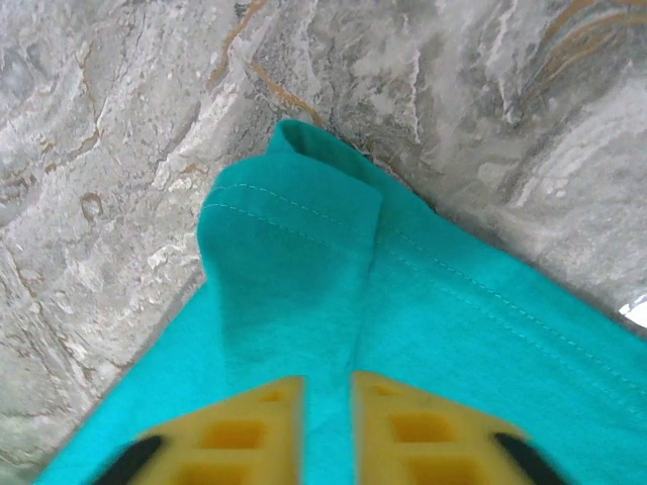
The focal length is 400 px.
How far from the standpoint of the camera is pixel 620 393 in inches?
4.33

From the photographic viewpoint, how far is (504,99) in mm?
98

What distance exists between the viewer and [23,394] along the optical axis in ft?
0.789

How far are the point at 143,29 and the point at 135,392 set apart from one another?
0.520ft

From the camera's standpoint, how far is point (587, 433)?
0.118 meters

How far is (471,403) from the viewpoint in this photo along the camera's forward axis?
126 millimetres

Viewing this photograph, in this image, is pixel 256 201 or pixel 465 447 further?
pixel 256 201

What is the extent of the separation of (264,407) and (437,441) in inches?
1.29

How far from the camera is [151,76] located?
132 millimetres

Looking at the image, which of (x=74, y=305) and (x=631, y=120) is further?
(x=74, y=305)

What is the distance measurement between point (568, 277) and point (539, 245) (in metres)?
0.012

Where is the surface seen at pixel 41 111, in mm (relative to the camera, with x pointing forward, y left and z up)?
(155, 112, 52)

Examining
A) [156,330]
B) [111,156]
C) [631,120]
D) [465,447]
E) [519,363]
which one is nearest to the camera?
[465,447]

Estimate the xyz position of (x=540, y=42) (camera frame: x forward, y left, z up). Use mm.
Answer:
(91, -50, 47)

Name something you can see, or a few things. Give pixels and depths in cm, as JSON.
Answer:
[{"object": "t-shirt", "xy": [334, 292], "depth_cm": 10.7}, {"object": "desk", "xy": [121, 121], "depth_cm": 14.3}]

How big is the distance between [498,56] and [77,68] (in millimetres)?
141

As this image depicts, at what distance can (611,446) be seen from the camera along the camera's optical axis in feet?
0.381

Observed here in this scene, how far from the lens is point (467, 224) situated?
0.365 feet
